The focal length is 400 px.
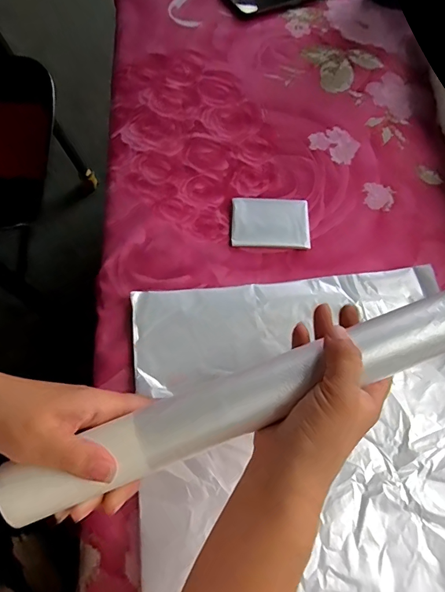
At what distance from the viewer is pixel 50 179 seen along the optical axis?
106.5 centimetres

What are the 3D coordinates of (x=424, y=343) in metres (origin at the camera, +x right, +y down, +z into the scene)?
(0.133, 0.032, 0.259)

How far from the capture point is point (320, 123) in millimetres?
512

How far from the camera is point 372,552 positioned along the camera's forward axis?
0.303 metres

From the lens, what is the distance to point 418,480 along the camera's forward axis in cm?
32.5

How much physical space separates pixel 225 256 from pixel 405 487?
273 mm

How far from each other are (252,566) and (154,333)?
218 millimetres

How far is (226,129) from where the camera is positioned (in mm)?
508

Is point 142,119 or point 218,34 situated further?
point 218,34

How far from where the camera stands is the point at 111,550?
0.307 meters

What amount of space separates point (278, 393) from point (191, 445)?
63 millimetres

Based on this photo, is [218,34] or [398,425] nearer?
[398,425]

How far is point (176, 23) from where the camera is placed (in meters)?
0.591

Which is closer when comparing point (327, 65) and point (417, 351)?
point (417, 351)

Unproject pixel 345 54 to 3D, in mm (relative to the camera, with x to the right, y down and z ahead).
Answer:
(171, -333, 564)

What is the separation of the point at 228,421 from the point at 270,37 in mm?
551

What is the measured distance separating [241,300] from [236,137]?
227mm

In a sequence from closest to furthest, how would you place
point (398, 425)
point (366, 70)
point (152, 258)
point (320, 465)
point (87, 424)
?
point (320, 465), point (87, 424), point (398, 425), point (152, 258), point (366, 70)

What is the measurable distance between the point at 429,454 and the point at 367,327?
0.154m

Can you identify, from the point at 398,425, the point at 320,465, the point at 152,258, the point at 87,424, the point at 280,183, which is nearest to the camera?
the point at 320,465

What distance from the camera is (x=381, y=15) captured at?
23.28 inches

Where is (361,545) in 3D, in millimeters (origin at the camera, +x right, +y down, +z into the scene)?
(110, 198, 305)

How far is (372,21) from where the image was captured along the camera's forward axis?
0.588m
